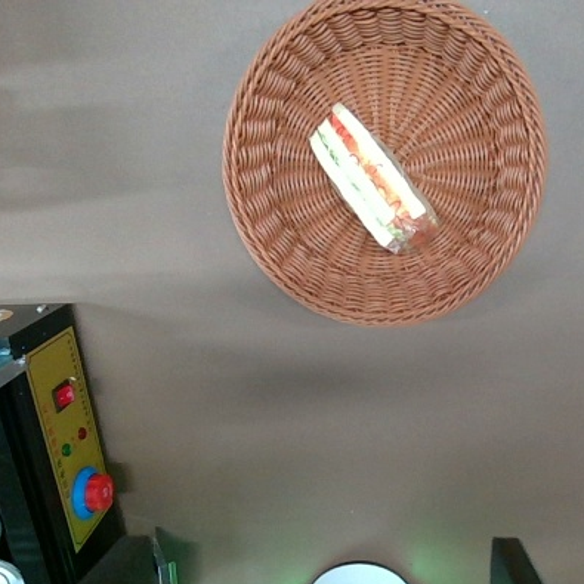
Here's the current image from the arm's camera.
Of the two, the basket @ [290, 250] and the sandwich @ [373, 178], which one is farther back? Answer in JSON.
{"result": "basket"}
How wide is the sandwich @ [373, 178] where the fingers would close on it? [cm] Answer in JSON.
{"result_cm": 5.3}
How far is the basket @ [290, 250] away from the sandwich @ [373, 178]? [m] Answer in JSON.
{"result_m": 0.135}
